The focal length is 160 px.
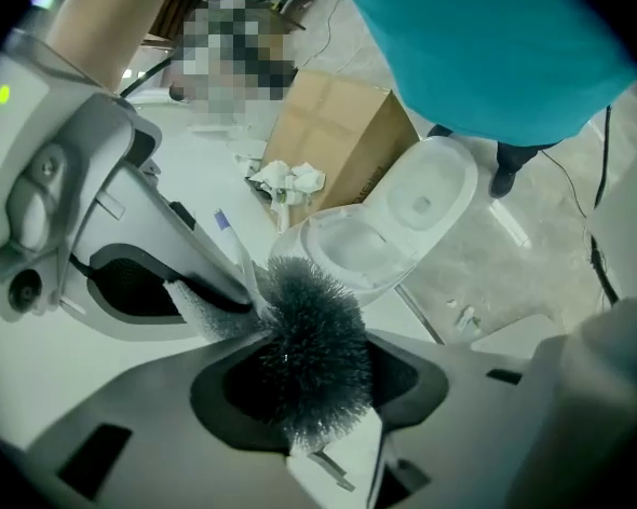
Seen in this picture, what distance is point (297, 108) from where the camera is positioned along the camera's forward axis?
25.47 inches

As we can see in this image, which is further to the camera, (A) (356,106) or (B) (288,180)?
(B) (288,180)

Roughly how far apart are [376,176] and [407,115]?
303mm

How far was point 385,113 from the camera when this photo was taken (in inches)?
17.20

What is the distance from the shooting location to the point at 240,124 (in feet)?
4.693

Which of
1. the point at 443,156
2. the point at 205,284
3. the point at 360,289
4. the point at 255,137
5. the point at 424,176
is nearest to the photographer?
the point at 205,284

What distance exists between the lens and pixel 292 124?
0.694 meters

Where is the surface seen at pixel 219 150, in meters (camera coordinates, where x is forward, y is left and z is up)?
(1.135, 0.856, 0.903)

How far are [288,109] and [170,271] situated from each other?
3.304 feet

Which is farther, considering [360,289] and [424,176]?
[424,176]

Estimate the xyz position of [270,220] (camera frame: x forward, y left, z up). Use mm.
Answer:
(903, 277, 196)

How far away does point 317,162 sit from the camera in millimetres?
638

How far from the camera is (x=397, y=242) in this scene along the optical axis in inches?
26.27

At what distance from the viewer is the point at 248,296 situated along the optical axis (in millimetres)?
97

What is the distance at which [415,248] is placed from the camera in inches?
25.42

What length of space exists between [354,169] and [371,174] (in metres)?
0.133

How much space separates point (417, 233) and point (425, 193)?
0.228 m
